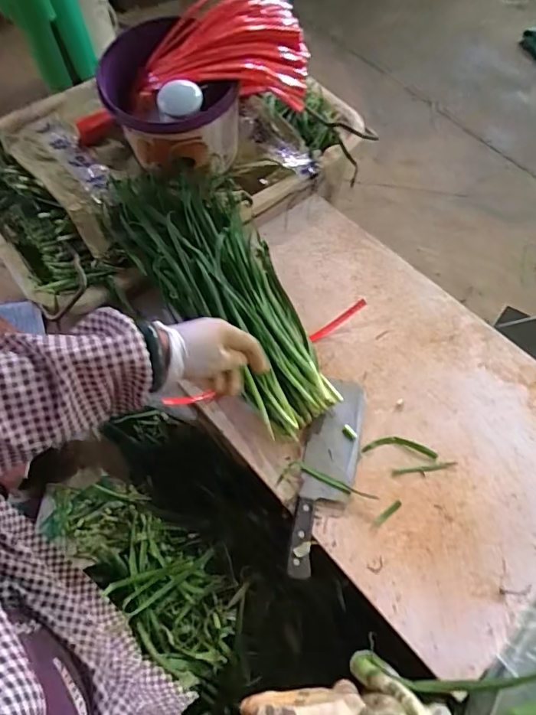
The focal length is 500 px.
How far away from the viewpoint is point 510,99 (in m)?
1.367

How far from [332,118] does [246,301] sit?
0.415 m

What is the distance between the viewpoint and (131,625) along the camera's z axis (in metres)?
0.626

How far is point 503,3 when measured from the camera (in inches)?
63.43

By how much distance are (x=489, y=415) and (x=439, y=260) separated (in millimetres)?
592

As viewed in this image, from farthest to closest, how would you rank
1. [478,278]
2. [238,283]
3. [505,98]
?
[505,98] → [478,278] → [238,283]

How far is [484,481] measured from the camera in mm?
637

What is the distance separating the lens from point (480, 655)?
0.548 m

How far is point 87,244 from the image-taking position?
2.473 ft

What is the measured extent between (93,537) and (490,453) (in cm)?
55.3

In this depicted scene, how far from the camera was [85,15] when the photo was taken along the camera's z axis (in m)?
1.239

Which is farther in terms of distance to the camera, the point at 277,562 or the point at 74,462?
the point at 74,462

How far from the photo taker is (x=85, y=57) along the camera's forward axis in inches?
49.85

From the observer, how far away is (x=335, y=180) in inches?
36.60

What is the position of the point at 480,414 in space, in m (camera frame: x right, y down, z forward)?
(0.289, 0.078, 0.682)

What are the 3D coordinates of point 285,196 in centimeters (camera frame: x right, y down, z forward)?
(3.0, -27.9, 86.8)

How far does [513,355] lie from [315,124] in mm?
524

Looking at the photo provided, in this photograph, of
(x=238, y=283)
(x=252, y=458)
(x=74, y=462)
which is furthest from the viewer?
(x=74, y=462)

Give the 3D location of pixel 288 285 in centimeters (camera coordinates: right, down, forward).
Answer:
(3.2, -11.5, 79.7)

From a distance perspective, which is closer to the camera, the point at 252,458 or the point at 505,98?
the point at 252,458

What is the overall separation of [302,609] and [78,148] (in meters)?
0.811

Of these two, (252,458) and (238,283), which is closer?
(252,458)

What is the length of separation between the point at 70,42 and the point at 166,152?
0.735 metres
